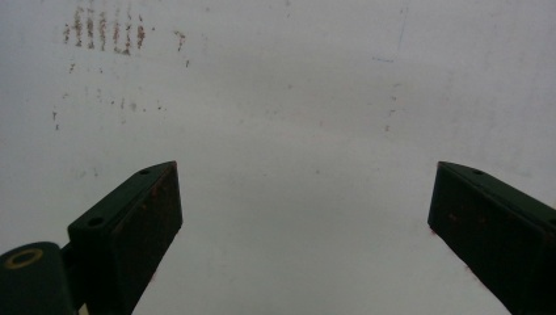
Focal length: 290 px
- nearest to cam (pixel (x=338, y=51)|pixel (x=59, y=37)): Pixel (x=338, y=51)
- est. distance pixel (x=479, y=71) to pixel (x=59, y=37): 322 millimetres
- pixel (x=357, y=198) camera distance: 214 millimetres
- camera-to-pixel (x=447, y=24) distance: 187 millimetres
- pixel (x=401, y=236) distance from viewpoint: 212 millimetres
